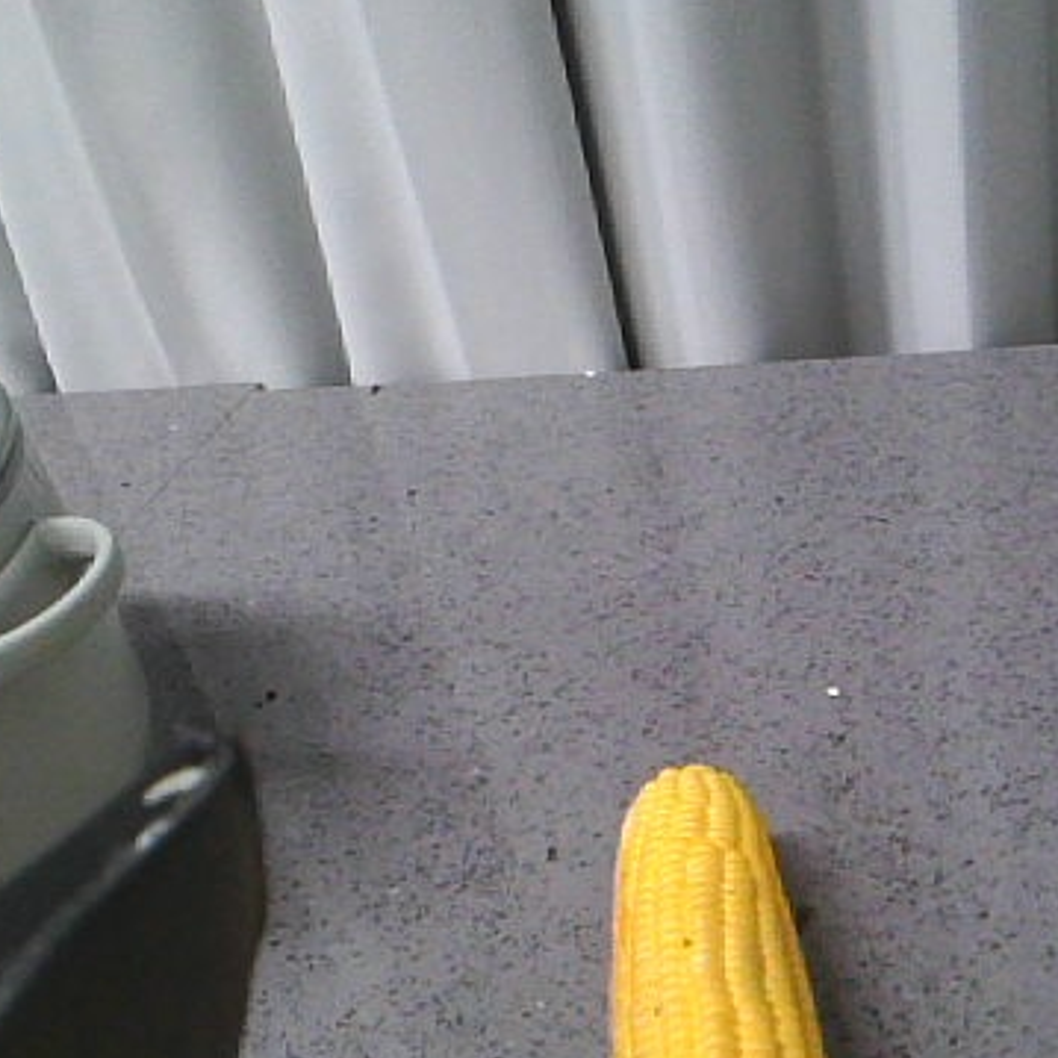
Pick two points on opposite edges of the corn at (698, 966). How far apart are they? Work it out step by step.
Physical size ≈ 4.5 cm
Edge pixels: (614, 966), (803, 966)
Size in the image = 803 - 614 = 189 px
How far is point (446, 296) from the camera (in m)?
0.720
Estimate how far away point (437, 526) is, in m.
0.617
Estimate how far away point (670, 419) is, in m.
0.666
